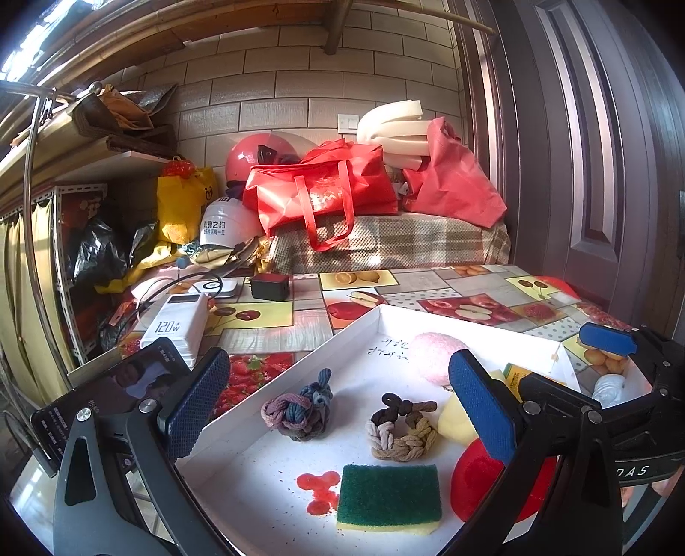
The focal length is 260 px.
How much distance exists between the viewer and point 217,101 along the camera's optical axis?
81.3 centimetres

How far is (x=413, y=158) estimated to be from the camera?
77.2cm

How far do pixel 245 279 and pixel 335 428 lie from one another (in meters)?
0.426

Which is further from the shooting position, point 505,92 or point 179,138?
point 179,138

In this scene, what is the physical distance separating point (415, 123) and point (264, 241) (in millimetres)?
596

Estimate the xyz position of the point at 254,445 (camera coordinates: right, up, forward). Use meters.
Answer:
(-0.066, -0.130, 0.170)

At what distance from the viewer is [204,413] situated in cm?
8.0

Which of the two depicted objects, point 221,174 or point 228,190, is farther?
point 221,174

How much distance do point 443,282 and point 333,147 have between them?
49.1cm

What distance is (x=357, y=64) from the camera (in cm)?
83.8

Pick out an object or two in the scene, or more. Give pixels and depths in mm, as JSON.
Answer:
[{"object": "shallow white cardboard tray", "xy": [296, 381], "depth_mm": 217}]

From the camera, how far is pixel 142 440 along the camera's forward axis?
0.047 m

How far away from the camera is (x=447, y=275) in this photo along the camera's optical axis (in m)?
0.575

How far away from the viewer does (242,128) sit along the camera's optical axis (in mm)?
870

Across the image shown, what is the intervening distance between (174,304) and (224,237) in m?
0.449

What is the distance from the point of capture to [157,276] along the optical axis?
687 millimetres

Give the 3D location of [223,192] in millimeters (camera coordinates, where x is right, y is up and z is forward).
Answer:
(-429, 326, 876)

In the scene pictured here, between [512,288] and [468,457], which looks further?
[512,288]
